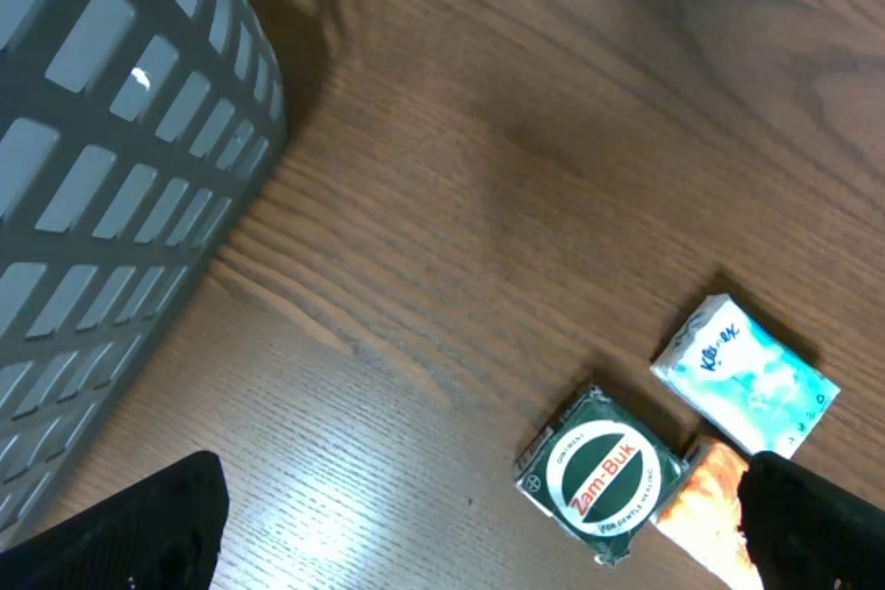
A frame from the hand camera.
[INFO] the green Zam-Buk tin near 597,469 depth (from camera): 26.0 cm
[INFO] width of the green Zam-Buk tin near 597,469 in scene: 6.5 cm
